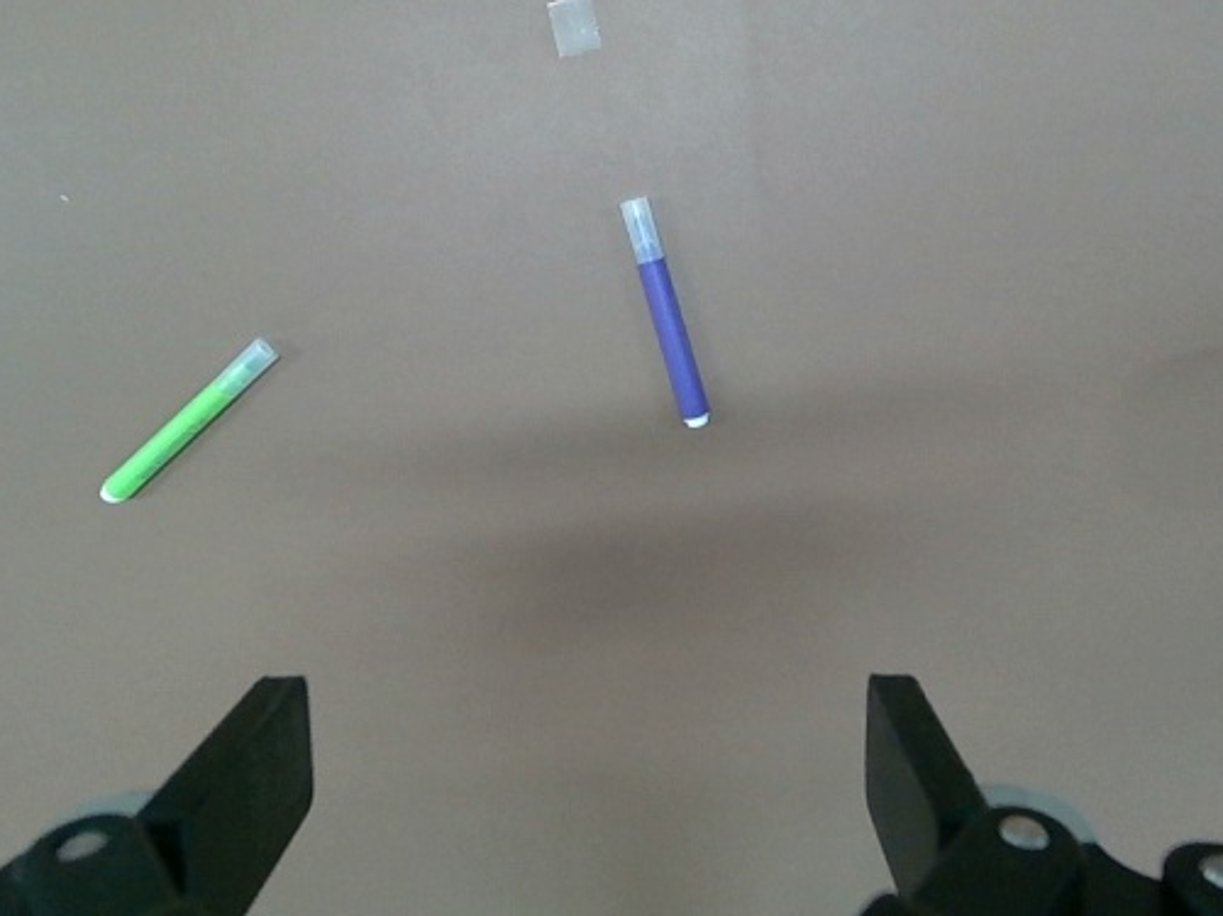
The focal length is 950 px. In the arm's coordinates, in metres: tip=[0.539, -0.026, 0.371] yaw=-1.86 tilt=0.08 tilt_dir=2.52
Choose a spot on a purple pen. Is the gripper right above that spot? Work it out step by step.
Purple pen: pixel (638, 213)
Spot straight below the gripper: (647, 344)
Error right in the image: about -0.004 m
Error up in the image: about 0.073 m
Image right, in the arm's axes = (cos(yaw), sin(yaw)) = (cos(-1.86), sin(-1.86)) = (-0.285, -0.958)
Image up, in the arm's axes = (-sin(yaw), cos(yaw)) = (0.958, -0.285)
Move = error right * image right + error up * image up = -0.004 * (-0.285, -0.958) + 0.073 * (0.958, -0.285) = (0.071, -0.017) m
Goal = tip + move = (0.539, -0.026) + (0.071, -0.017) = (0.610, -0.043) m
Distance to move = sqrt(0.071^2 + (-0.017)^2) = 0.073 m
Lined up (within 0.02 m)? 0.073 >= 0.02, so no
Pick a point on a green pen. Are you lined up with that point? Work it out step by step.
Green pen: pixel (259, 355)
Spot straight below the gripper: (647, 344)
Error right in the image: about -0.220 m
Error up in the image: about -0.001 m
Image right, in the arm's axes = (cos(yaw), sin(yaw)) = (cos(-1.86), sin(-1.86)) = (-0.285, -0.958)
Image up, in the arm's axes = (-sin(yaw), cos(yaw)) = (0.958, -0.285)
Move = error right * image right + error up * image up = -0.220 * (-0.285, -0.958) + (-0.001) * (0.958, -0.285) = (0.062, 0.211) m
Goal = tip + move = (0.539, -0.026) + (0.062, 0.211) = (0.601, 0.185) m
Distance to move = sqrt(0.062^2 + 0.211^2) = 0.220 m
Lined up (within 0.02 m)? 0.220 >= 0.02, so no
